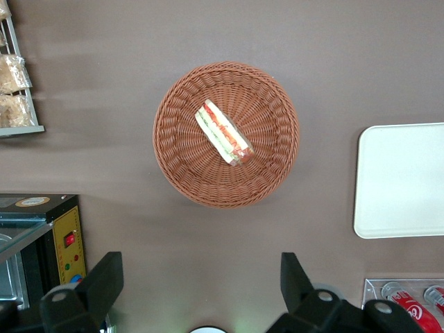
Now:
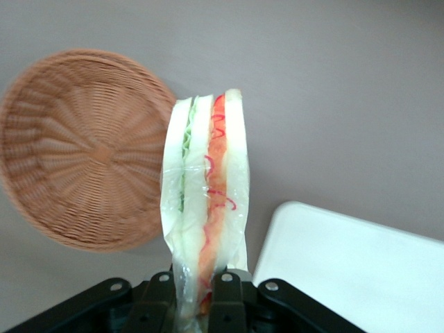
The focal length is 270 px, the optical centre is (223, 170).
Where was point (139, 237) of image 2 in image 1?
[271, 185]
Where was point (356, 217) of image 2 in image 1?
[418, 123]
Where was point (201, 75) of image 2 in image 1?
[276, 58]
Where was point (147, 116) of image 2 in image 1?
[248, 100]
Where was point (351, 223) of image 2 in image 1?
[415, 129]
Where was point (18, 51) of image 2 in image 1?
[144, 86]
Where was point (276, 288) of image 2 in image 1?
on the gripper
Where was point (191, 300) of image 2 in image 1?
moved
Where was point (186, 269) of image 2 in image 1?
moved
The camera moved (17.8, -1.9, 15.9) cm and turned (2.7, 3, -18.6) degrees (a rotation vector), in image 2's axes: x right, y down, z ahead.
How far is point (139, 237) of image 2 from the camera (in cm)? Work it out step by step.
In image 1: (271, 185)
Lens distortion: small
Corrected for the turn = (271, 185) rotated by (-2.7, -3, 18.6) degrees = (248, 210)
Disparity in x = 248 - 139 = 109 px
Pixels from centre = 248 - 223 = 25 px
Depth = (focal length * move right - pixels from centre * move ahead) / disparity = (270 * 17.8 - 25 * 15.9) / 109 = (4806 - 397.5) / 109 = 4408.5 / 109 = 40.4 cm
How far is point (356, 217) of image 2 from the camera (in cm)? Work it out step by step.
In image 1: (418, 123)
Lens distortion: small
Corrected for the turn = (418, 123) rotated by (-2.7, -3, 18.6) degrees = (400, 197)
Disparity in x = 400 - 356 = 44 px
Pixels from centre = 400 - 223 = 177 px
Depth = (focal length * move right - pixels from centre * move ahead) / disparity = (270 * 17.8 - 177 * 15.9) / 44 = (4806 - 2814.3) / 44 = 1991.7 / 44 = 45.3 cm
